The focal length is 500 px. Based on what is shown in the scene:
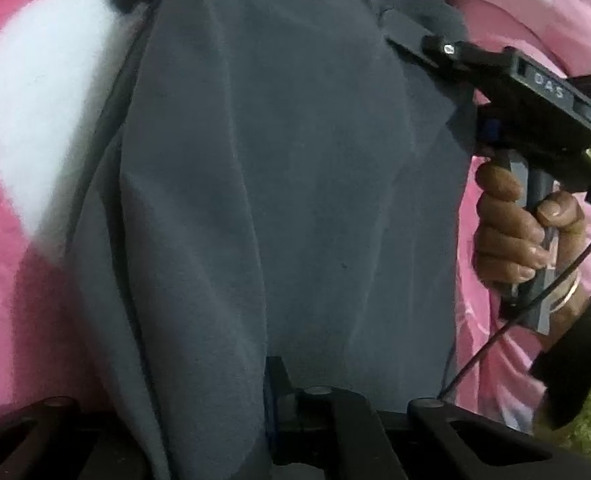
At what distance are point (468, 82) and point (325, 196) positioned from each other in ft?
0.515

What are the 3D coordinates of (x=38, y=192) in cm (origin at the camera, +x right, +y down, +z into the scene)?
(-5.6, -1.1, 10.1)

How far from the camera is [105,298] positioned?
0.090 meters

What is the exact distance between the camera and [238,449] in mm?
88

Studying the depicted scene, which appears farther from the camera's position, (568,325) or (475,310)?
(475,310)

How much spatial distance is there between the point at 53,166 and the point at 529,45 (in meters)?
0.530

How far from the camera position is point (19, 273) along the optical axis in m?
0.096

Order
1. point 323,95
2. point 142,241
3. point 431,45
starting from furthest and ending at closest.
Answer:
1. point 431,45
2. point 323,95
3. point 142,241

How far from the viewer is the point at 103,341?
87 millimetres

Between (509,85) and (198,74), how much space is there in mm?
202

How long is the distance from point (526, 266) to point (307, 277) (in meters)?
0.213

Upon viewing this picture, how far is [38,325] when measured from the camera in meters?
0.099

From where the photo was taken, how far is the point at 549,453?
0.072 metres

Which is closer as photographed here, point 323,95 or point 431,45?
point 323,95

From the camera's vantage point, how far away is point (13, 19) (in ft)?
0.310

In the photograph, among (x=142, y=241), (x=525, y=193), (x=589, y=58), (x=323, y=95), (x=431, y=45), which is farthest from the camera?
(x=589, y=58)

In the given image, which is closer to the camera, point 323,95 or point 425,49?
point 323,95

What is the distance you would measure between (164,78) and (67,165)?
30mm

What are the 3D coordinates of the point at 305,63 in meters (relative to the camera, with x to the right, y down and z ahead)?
(0.004, -0.056, 0.155)

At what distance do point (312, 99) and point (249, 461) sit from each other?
0.115 meters

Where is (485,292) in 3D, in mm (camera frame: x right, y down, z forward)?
(190, 51, 480)

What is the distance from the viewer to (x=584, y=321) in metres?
0.347

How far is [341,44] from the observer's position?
6.66 inches
